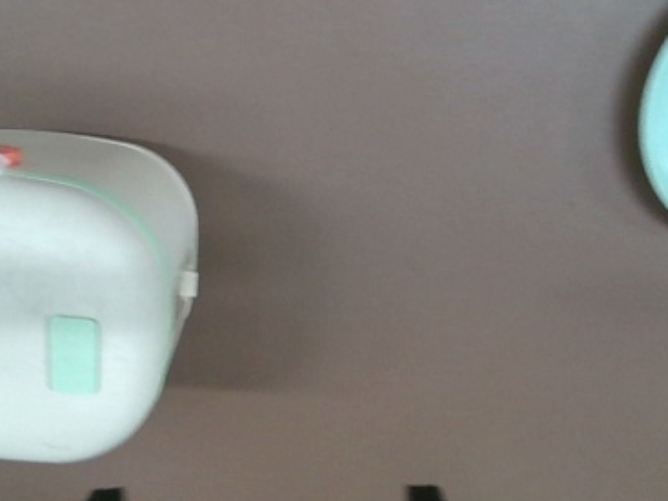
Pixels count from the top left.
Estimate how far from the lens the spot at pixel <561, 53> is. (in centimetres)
The spot at pixel <561, 53> has a depth from the camera of 48.4 centimetres.
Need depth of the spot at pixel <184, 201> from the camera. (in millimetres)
The distance from the camera to the spot at pixel <184, 201> is 473 millimetres.
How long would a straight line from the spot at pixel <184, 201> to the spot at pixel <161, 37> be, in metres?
In the real scene, the spot at pixel <184, 201> and the spot at pixel <161, 37> are separated by 0.115 metres, point to point.
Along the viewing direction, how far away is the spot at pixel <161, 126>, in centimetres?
In this image, the depth of the spot at pixel <161, 126> is roughly 49.9 centimetres.
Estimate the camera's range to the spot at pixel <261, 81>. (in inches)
The depth of the spot at pixel <261, 81> is 19.3 inches.
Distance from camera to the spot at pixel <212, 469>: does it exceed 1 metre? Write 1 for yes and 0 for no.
0
